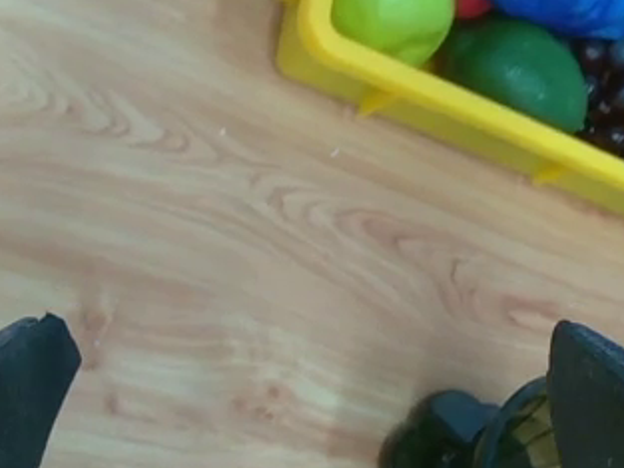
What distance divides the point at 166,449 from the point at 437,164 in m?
0.219

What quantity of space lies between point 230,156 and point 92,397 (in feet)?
0.433

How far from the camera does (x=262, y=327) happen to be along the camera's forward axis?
0.411 meters

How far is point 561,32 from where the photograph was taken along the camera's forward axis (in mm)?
474

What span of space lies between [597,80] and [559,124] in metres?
0.056

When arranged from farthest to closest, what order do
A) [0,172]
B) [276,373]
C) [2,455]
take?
[276,373], [0,172], [2,455]

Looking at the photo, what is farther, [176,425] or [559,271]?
[559,271]

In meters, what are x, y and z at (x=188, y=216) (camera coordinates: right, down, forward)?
(-0.058, -0.008, 0.403)

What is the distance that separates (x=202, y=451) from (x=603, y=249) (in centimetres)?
29.5

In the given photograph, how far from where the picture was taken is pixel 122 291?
1.245ft

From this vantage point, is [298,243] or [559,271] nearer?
[298,243]

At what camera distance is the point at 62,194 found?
0.374m

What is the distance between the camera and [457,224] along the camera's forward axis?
486 mm

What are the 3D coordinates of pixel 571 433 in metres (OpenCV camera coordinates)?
(0.040, 0.031, 0.134)

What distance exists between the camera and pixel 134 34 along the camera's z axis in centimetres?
40.6

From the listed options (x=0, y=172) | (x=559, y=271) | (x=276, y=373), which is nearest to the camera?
(x=0, y=172)

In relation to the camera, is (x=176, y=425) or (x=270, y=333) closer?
(x=176, y=425)

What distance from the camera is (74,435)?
358mm

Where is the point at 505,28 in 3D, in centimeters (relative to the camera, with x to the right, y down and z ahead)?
(10.2, -10.9, 45.6)

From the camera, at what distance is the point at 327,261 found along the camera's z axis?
437mm

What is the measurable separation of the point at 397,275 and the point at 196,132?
13.1 cm

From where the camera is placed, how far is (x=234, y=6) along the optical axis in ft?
1.435

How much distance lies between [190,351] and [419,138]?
0.183 metres
